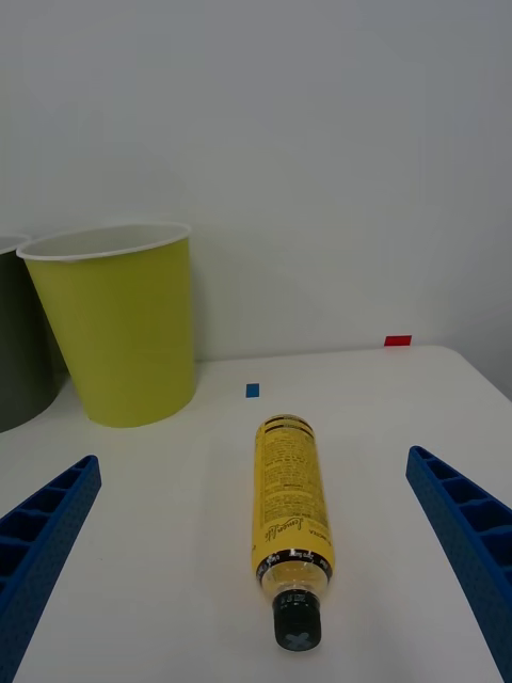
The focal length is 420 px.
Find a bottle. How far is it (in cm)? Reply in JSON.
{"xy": [291, 502], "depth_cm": 32.8}
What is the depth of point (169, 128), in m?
0.546
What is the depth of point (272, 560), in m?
0.294
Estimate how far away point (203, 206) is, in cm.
59.2
